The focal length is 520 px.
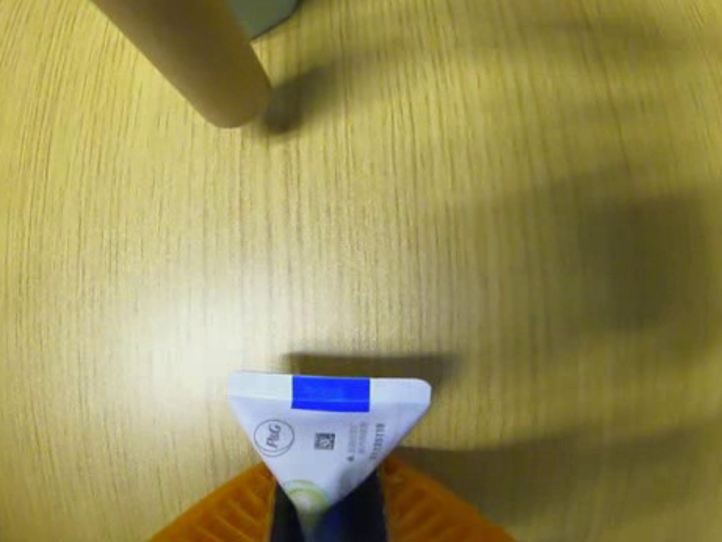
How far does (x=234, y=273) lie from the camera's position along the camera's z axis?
12.8 centimetres

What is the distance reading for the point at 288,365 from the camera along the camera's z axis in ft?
0.413

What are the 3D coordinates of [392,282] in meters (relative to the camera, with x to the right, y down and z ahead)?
(0.008, 0.003, 0.125)

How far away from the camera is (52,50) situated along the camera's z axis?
0.449 feet

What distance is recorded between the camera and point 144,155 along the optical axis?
13.2 cm

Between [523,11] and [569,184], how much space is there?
0.207 feet

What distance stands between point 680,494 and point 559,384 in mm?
64

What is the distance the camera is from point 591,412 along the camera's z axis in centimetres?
12.0

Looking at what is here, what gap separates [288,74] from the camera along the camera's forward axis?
13.1 centimetres

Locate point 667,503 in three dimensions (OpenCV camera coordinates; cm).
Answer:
(9.4, 8.0, 11.7)

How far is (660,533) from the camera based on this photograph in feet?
0.381

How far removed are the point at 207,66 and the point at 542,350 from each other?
0.107 m

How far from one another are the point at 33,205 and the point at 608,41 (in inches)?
7.39

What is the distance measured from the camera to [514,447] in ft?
0.396

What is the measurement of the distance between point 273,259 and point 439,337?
4.7 centimetres

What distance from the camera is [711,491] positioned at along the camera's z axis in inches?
4.56

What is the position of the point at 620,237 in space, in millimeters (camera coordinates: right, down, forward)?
(70, -10, 123)

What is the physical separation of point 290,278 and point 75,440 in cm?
8.8
